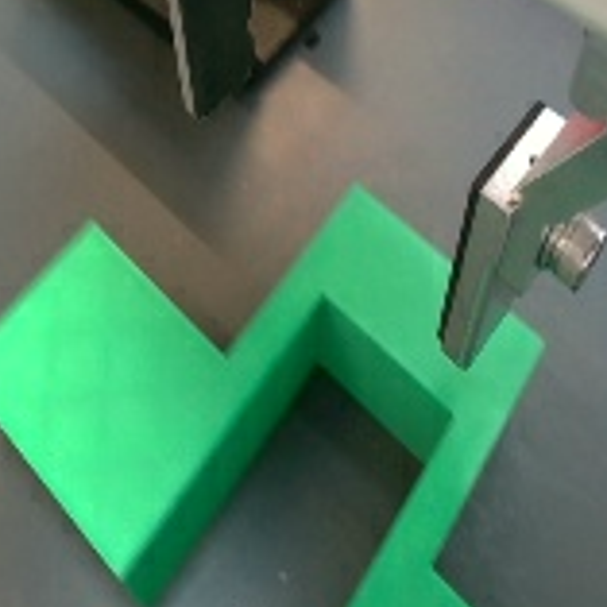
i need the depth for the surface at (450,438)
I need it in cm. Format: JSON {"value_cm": 14.4}
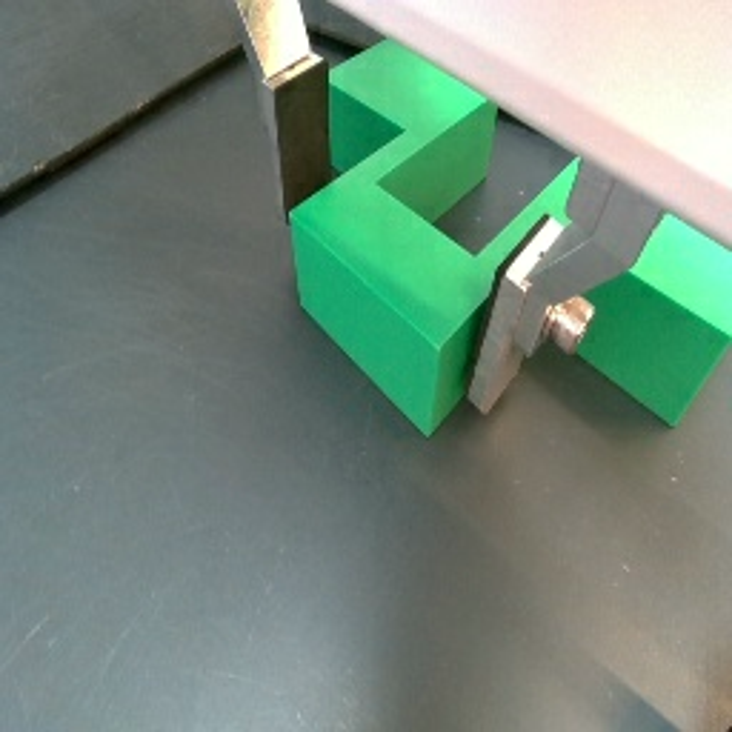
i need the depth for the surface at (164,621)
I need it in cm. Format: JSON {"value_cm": 10.9}
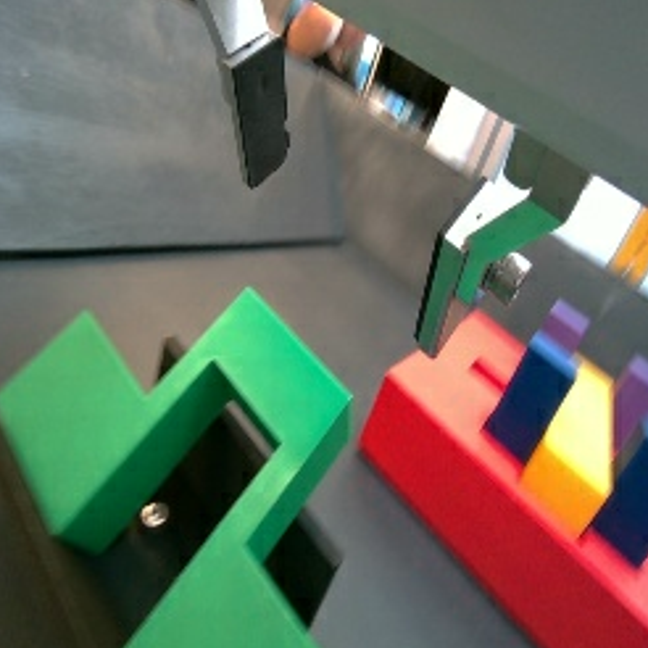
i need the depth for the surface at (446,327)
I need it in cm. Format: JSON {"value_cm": 12.3}
